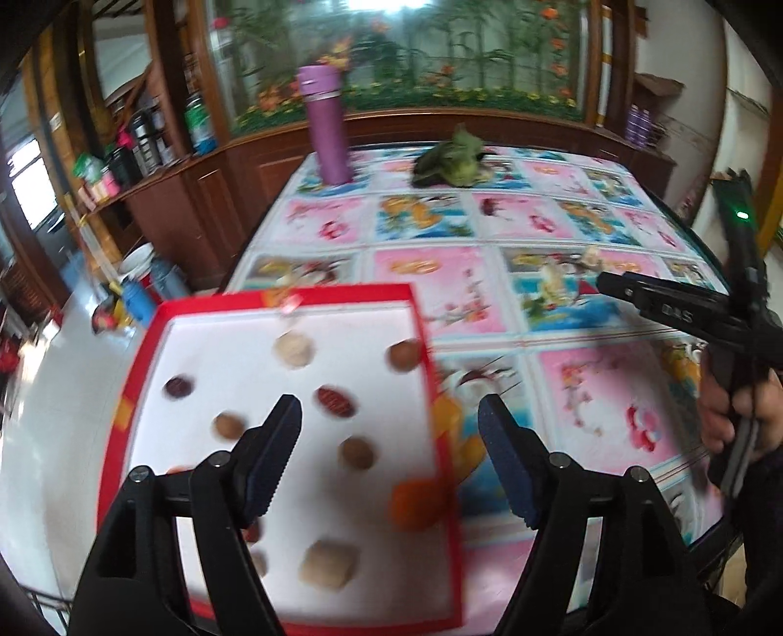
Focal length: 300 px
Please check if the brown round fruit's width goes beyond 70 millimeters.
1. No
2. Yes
1
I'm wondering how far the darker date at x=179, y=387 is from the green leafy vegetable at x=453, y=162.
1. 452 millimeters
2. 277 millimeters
1
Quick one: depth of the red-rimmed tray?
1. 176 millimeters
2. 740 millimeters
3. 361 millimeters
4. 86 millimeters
1
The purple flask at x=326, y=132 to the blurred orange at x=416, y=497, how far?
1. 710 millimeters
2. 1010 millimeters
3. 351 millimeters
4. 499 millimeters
4
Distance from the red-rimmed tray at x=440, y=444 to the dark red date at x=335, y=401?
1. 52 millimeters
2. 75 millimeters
2
